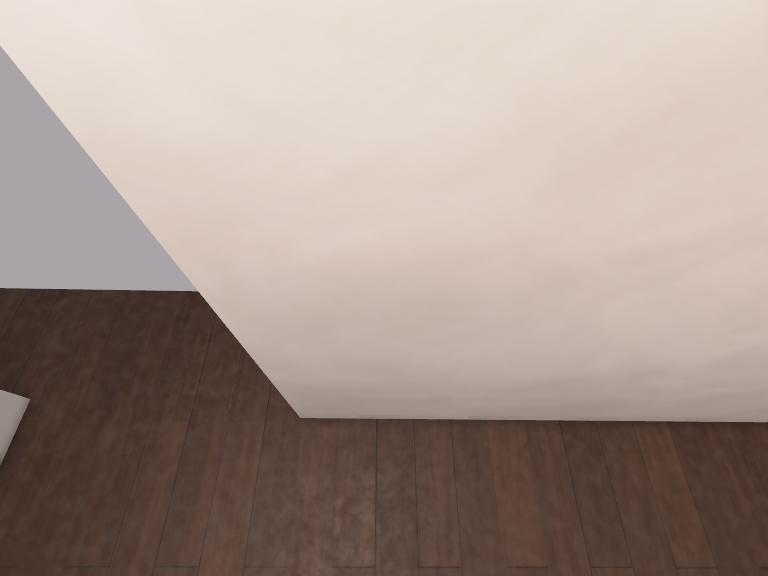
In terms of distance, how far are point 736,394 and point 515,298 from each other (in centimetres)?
101.9

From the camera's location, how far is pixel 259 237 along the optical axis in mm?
481

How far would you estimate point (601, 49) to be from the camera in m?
0.282

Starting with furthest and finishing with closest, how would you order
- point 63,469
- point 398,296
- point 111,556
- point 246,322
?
point 63,469 > point 111,556 > point 246,322 > point 398,296

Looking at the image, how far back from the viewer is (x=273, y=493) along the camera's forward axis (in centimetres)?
133.1

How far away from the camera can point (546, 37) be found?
0.275 metres

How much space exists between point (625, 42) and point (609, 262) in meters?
0.317

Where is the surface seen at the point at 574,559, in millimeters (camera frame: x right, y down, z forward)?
(624, 889, 1260)

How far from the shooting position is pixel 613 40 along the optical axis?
0.277 meters

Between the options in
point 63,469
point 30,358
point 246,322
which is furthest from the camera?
point 30,358

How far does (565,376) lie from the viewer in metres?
0.985

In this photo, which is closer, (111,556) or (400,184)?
(400,184)

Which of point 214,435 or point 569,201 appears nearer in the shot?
point 569,201

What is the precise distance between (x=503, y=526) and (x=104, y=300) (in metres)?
1.828

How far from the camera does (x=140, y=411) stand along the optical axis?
1.453 metres

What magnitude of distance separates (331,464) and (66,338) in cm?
121.7

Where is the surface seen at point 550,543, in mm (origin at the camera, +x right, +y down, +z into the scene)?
(554, 850, 1280)

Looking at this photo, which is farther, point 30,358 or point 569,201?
point 30,358

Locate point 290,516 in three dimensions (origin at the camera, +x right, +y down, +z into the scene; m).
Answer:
(-0.315, 0.771, 1.298)

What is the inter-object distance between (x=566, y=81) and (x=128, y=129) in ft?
1.230

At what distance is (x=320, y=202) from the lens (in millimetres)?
425

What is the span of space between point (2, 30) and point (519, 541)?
160.9 centimetres

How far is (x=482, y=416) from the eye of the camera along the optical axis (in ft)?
4.663
